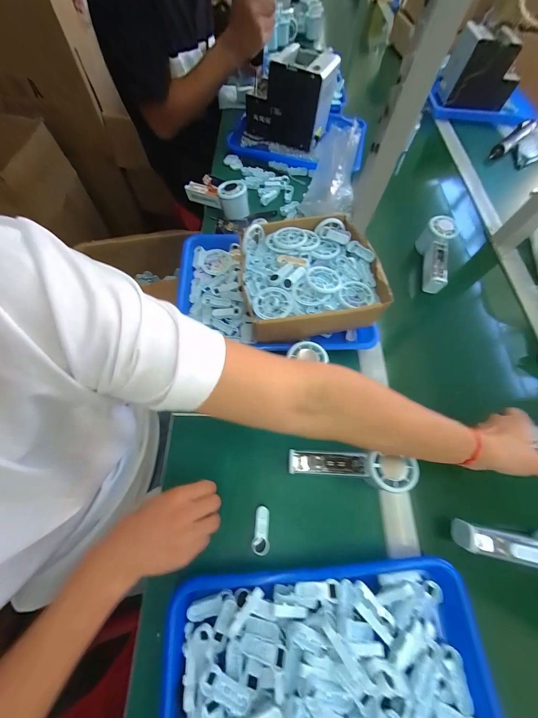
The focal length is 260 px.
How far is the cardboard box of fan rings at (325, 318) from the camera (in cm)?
43.3
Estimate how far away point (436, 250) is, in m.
0.490
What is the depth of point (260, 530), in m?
0.329
